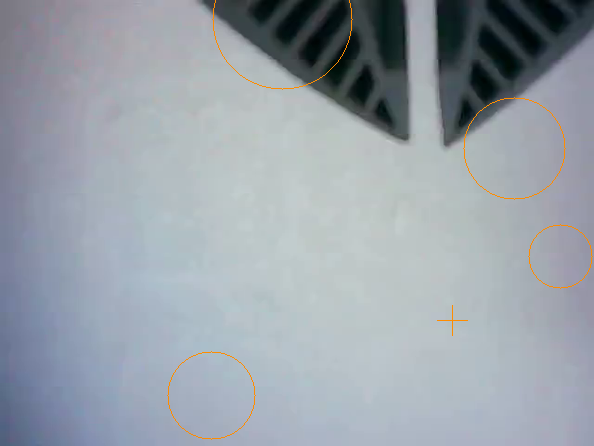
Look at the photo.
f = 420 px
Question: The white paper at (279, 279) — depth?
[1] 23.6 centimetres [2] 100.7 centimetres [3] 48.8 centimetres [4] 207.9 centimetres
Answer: 1

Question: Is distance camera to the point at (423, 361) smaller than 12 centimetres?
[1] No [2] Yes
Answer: 1

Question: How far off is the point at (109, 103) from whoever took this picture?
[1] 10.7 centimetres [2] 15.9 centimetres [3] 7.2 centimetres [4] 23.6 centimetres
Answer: 4

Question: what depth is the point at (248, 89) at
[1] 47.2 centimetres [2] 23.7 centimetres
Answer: 2

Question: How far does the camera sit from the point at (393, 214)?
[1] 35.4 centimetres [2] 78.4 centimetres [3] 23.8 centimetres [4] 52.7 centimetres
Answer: 3

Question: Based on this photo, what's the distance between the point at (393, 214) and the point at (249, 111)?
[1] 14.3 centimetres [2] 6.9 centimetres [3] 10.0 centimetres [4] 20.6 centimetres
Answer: 3

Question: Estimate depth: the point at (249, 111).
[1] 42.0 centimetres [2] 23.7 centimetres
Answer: 2

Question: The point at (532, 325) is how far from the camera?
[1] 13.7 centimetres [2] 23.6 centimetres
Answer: 2

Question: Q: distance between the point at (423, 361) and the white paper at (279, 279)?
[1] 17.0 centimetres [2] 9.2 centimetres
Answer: 2

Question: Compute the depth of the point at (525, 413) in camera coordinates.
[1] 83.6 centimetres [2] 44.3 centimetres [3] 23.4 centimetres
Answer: 3

